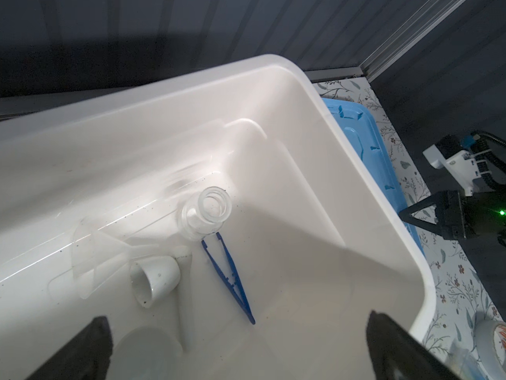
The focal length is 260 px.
### Looking at this wrist camera image, in which direction, left or right, would the small white cup have to be shifted to sit in line with the gripper?
1: left
2: right
2

### Image-frame direction for moving the white pestle into line with the gripper: left or right?
1: right
2: left
1

### With the gripper not moving, is it right or left that the white mortar bowl seen at (x=144, y=359) must go in the image to align with it?
1: right
2: left
1

### In the image, should the small white cup move up or down to reach the white mortar bowl seen at (x=144, y=359)?
1: up
2: down
2

